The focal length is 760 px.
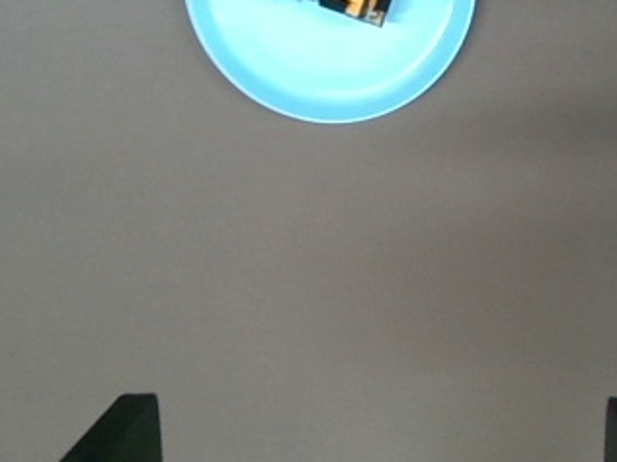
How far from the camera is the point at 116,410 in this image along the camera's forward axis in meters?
0.153

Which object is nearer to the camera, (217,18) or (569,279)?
(217,18)

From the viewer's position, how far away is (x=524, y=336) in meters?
0.569

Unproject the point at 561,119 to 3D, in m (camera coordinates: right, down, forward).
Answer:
(0.175, -0.077, 0.501)

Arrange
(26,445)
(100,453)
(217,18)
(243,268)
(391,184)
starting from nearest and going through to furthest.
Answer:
1. (100,453)
2. (217,18)
3. (391,184)
4. (243,268)
5. (26,445)

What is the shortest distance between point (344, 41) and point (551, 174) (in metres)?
0.172

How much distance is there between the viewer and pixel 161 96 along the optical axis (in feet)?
1.751

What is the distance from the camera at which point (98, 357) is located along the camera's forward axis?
2.040 feet

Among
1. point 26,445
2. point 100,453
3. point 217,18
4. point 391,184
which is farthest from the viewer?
point 26,445

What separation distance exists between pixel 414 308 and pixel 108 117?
10.17 inches

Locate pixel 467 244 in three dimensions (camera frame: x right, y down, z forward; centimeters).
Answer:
(11.6, 1.0, 54.6)

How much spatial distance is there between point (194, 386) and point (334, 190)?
198 millimetres

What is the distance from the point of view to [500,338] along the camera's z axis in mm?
573

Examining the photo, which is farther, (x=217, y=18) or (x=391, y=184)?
(x=391, y=184)

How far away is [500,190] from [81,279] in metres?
0.316

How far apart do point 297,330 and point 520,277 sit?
0.172 m

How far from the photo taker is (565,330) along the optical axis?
1.847 feet

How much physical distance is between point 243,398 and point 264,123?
22.4cm

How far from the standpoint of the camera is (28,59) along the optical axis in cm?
53.5

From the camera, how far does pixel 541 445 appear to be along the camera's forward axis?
0.605 m

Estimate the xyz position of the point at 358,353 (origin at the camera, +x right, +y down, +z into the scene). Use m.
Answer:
(0.040, 0.093, 0.592)

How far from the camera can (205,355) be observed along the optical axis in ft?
2.001

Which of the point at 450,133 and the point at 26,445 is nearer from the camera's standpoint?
the point at 450,133
